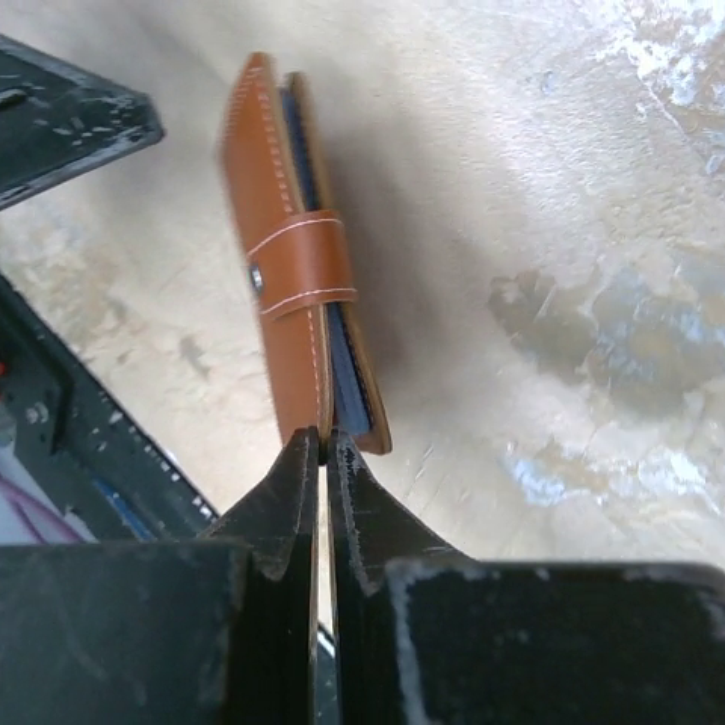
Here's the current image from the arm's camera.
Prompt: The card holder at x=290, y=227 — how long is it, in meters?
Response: around 0.093 m

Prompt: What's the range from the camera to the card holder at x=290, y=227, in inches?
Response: It's about 5.5 in away.

